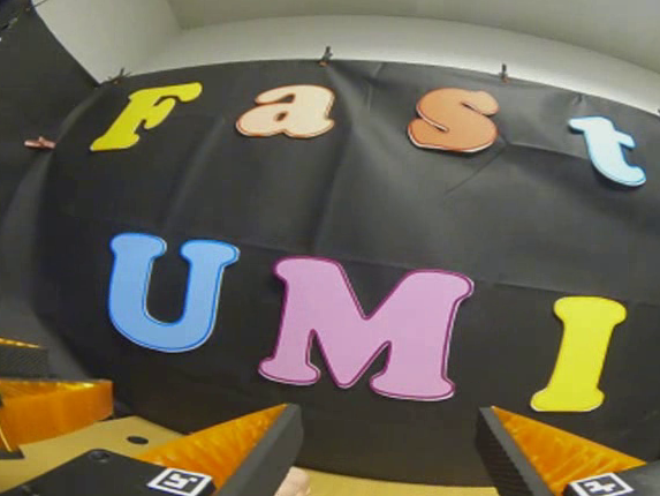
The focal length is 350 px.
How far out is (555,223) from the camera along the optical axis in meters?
0.59

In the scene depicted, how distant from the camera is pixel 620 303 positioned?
0.52m

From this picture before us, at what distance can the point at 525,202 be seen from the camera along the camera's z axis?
0.61 metres

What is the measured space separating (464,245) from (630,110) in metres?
0.74

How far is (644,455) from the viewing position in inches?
15.73

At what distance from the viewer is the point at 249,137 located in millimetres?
771

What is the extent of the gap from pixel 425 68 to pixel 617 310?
2.590ft

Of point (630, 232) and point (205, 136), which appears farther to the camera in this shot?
point (205, 136)

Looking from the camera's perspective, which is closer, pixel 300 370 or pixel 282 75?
pixel 300 370

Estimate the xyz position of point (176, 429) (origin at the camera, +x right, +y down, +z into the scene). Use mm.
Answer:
(-456, 535, 760)

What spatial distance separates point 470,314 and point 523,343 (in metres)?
0.12

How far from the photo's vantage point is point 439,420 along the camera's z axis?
0.56m

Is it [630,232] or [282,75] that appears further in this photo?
[282,75]

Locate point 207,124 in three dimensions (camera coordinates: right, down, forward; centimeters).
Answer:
(-33.0, -37.2, 80.7)

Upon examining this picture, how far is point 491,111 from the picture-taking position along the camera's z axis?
695mm

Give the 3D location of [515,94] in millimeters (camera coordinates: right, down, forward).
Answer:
(427, -456, 686)

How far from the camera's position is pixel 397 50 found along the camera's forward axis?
0.84 metres

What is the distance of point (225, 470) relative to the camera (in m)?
0.08

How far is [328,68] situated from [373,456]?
101.5 centimetres

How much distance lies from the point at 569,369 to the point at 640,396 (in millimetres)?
244

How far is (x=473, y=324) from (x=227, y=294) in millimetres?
492
